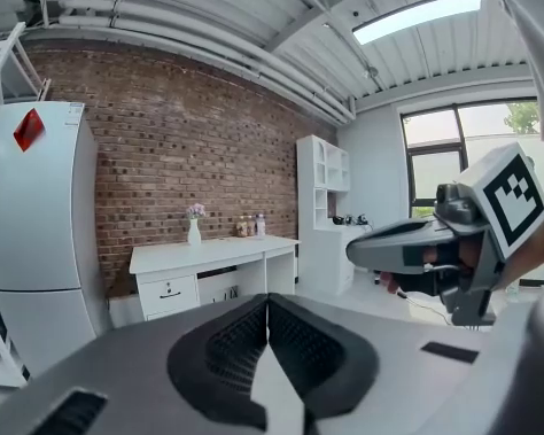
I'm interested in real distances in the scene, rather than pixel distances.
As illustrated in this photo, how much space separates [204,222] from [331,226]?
1.580 metres

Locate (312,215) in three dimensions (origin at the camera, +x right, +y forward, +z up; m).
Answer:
(0.496, 2.080, 0.027)

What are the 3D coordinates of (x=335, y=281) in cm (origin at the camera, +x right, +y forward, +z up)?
(72.4, 186.2, -73.6)

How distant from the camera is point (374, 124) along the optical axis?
8.451 ft

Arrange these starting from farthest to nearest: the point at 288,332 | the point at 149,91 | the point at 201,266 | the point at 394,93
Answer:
the point at 394,93
the point at 149,91
the point at 201,266
the point at 288,332

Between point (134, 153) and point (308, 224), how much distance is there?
193.7 centimetres

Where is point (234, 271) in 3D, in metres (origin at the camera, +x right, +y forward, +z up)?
(-0.350, 1.583, -0.511)

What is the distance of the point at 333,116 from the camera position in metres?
2.673

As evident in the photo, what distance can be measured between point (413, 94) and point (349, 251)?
3505 millimetres

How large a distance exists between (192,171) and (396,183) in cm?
287.8

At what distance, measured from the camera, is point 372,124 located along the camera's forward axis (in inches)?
102.35

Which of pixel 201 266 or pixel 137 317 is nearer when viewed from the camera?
pixel 201 266

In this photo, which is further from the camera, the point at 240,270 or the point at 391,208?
the point at 391,208

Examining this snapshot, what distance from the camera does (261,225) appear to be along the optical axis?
1.503 meters

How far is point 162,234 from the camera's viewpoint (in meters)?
1.275

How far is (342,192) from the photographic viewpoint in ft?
9.231

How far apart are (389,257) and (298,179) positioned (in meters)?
2.151

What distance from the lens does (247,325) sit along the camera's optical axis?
8.0cm

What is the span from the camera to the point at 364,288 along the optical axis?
201.2cm

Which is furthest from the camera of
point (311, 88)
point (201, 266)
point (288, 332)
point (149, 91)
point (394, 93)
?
point (394, 93)

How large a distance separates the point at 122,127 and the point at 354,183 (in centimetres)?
321.0

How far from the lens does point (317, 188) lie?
82.48 inches

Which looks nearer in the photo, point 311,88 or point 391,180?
point 311,88
